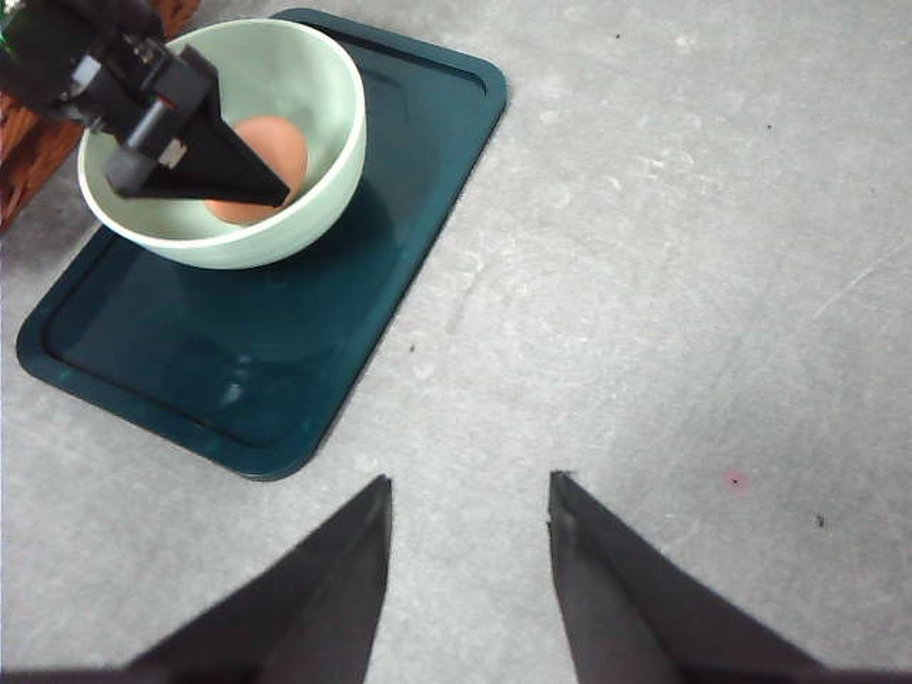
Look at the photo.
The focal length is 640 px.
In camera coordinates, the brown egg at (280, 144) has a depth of 31.1 cm.
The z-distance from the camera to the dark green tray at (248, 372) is 30.8 cm.
